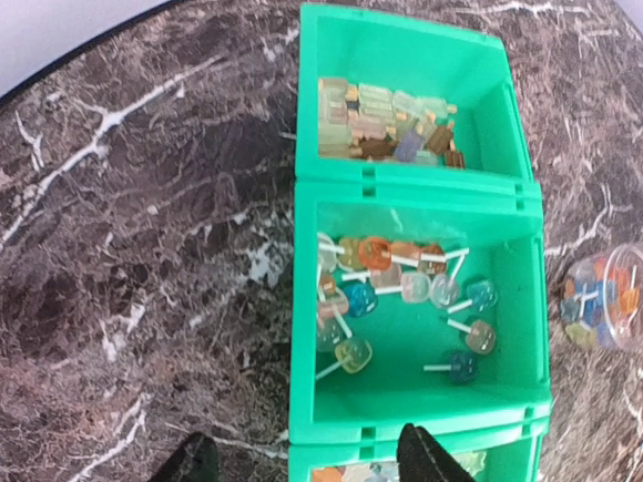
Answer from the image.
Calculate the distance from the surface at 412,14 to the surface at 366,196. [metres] approx. 0.247 metres
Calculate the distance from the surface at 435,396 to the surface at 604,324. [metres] approx. 0.153 metres
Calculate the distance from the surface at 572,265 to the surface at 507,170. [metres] approx. 0.111 metres
